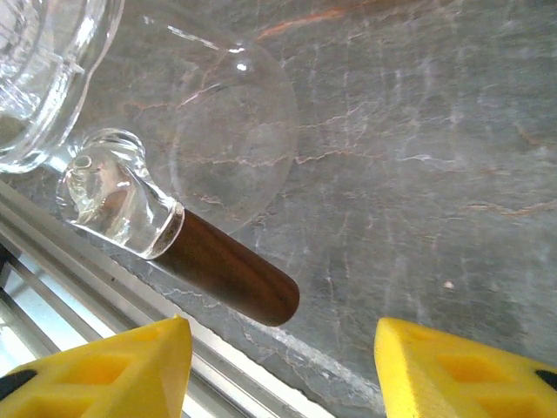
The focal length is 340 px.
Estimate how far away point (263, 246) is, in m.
0.18
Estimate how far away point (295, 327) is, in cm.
16.8
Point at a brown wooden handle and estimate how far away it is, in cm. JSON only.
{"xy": [227, 271], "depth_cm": 11.2}
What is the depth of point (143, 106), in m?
0.25
